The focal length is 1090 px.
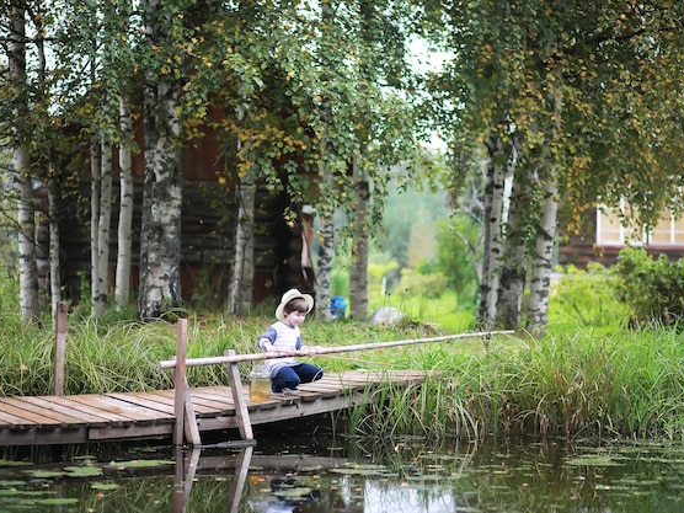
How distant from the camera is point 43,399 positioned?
9436mm

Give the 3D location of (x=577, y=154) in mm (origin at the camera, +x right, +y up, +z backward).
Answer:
(3419, 1482, -15805)

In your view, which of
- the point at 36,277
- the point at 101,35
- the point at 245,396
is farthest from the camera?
the point at 36,277

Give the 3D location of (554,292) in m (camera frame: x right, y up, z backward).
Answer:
(4.68, -0.79, -24.00)

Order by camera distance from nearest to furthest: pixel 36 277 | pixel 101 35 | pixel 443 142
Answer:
pixel 101 35
pixel 36 277
pixel 443 142

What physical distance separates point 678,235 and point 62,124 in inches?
700

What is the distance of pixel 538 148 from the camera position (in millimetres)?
15926

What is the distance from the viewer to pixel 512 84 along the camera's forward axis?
14633 millimetres

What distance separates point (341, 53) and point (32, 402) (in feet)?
19.3

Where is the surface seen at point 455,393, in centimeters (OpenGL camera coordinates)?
(109, -131, -1041)

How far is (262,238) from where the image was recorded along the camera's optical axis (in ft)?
63.5

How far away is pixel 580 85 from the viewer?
52.9 ft

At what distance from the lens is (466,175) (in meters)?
19.1

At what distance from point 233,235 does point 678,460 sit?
36.4 ft

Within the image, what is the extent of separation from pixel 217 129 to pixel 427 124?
159 inches

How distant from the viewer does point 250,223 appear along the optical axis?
1705 centimetres

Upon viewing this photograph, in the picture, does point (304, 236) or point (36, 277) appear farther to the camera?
point (304, 236)

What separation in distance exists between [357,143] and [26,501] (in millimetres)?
7142

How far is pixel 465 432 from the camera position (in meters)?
10.3

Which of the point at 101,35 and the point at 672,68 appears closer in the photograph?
the point at 101,35

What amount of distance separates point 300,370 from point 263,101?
272 inches

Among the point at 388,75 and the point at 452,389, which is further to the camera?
the point at 388,75

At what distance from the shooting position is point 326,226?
641 inches
